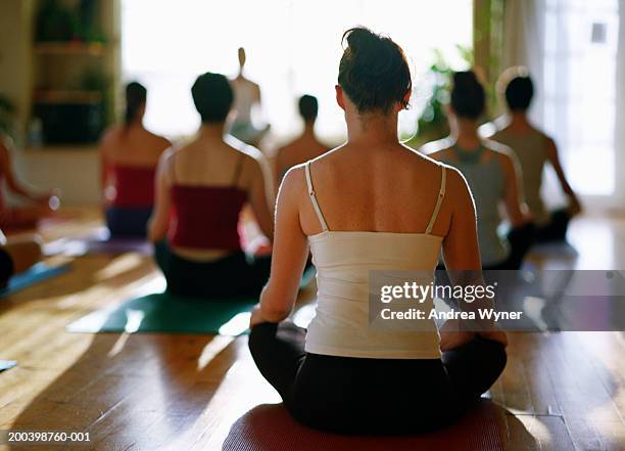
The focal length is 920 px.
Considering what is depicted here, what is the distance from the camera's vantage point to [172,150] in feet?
11.9

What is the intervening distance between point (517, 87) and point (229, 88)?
1521 mm

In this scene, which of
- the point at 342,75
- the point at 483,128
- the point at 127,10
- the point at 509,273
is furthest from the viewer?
the point at 127,10

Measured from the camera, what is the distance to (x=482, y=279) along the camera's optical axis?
203cm

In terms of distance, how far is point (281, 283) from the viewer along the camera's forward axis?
2.05 meters

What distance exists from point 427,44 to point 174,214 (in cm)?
437

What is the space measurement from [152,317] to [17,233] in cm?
236

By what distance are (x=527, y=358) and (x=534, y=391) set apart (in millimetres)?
365

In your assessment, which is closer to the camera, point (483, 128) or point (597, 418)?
point (597, 418)

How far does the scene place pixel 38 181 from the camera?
7.87 m

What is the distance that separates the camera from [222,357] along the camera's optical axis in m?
2.79

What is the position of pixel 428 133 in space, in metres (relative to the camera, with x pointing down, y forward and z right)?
(-0.73, 7.30, 0.92)

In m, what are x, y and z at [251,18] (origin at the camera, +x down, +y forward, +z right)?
(-1.76, 7.82, -0.52)

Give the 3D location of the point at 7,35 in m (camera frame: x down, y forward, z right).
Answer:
(-1.56, 7.52, -2.50)

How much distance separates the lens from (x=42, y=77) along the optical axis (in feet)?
26.4

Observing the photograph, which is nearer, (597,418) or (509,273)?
(597,418)

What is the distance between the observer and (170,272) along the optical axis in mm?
3668

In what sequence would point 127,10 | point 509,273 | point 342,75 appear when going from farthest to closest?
point 127,10 > point 509,273 > point 342,75

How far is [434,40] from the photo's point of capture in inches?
299

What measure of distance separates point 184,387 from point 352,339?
0.71m

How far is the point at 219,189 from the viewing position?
3.51 metres

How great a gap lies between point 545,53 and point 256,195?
14.7ft

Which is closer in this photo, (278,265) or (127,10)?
(278,265)
